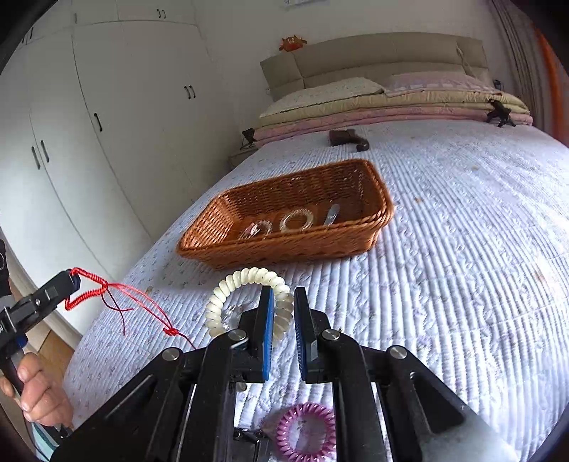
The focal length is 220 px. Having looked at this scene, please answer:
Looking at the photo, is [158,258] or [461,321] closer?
[461,321]

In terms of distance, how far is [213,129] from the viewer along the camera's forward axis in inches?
63.50

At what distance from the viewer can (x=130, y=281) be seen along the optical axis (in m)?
0.379

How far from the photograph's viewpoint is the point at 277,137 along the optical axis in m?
1.092

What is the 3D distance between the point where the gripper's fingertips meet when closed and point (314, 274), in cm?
12.7

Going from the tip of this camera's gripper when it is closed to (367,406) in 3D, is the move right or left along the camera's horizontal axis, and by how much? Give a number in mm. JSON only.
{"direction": "right", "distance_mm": 22}

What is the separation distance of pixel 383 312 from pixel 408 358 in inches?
5.17

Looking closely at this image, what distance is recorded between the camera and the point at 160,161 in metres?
1.181

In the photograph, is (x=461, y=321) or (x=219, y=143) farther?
(x=219, y=143)

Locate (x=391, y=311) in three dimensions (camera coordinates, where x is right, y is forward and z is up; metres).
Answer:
(0.100, 0.178, -0.069)

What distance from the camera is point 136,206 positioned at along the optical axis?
103.2 cm

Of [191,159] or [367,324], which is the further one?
[191,159]

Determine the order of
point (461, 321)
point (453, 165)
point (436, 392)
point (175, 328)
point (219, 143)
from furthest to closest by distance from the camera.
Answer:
point (219, 143), point (453, 165), point (175, 328), point (461, 321), point (436, 392)

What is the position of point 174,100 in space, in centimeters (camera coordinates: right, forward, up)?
(-79.7, 121.8, 98.9)

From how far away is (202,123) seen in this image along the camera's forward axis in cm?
150.3

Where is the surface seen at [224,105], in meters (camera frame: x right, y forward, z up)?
(-0.551, 1.723, 1.225)

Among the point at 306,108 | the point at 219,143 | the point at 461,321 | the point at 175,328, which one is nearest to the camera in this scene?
the point at 461,321

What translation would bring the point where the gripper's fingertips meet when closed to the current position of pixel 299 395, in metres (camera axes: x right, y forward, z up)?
(0.012, 0.015, -0.093)

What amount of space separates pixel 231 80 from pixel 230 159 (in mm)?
789

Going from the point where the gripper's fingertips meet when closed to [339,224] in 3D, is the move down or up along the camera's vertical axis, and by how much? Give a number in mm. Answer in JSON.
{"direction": "up", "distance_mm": 48}

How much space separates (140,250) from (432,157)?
1366mm

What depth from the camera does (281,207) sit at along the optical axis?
385 mm

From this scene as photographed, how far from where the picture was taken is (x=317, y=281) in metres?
0.239

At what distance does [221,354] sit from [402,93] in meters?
1.200

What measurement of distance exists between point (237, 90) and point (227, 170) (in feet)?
2.572

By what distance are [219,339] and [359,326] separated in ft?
0.475

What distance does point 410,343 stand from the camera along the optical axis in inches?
5.69
